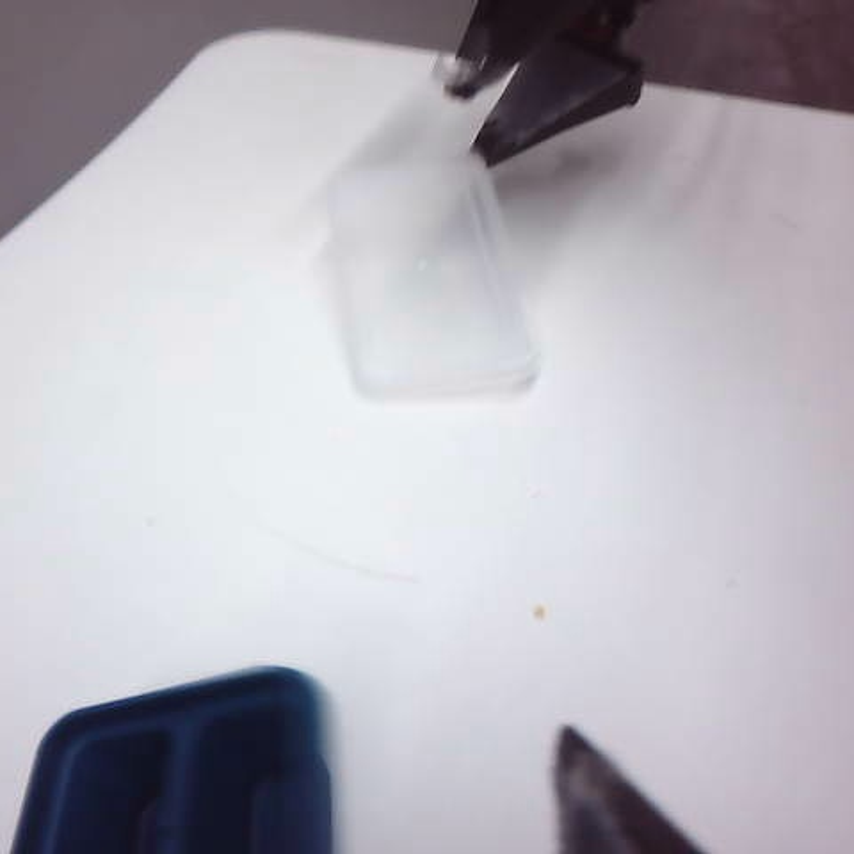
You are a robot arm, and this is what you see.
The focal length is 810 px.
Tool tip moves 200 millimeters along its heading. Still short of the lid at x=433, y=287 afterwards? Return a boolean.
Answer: true
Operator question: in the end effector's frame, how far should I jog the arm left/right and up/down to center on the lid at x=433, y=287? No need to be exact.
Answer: 6 centimeters right / 3 centimeters down.
